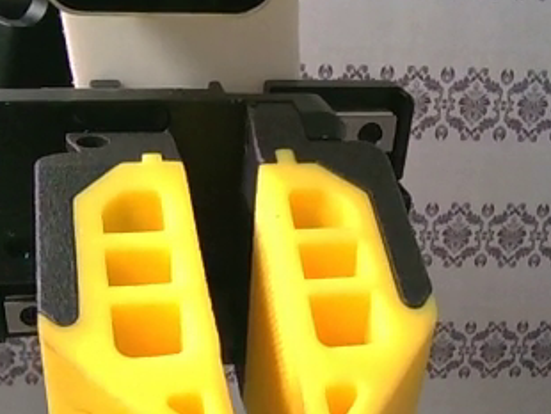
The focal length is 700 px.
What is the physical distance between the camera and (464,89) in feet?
2.285

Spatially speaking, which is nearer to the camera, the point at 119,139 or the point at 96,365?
the point at 96,365

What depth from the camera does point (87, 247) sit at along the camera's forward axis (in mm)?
111

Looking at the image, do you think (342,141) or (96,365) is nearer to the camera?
(96,365)

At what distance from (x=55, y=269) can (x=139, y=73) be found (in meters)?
0.077

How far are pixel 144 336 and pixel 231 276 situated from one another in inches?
2.18

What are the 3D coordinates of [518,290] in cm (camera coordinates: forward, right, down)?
(76.5, 26.3, 9.2)

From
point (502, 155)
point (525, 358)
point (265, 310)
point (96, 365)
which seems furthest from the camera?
point (525, 358)

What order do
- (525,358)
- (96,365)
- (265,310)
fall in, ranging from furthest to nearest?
(525,358)
(265,310)
(96,365)

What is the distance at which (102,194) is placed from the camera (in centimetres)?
11.9

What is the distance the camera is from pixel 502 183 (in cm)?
72.8

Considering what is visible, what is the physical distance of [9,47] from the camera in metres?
0.220

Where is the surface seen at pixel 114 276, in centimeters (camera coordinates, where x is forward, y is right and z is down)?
(11.2, -2.6, 1.1)

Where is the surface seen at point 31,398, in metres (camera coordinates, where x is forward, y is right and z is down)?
(0.728, -0.263, 0.206)

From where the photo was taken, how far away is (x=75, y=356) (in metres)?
0.097

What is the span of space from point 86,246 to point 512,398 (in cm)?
78.7

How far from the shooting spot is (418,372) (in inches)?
4.34

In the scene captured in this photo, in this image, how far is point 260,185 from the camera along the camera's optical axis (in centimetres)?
13.0

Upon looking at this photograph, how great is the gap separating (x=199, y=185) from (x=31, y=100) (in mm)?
38

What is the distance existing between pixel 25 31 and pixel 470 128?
0.558 m

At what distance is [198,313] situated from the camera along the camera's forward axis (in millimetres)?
105

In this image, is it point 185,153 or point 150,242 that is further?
point 185,153

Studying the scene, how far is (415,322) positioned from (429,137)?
2.014ft
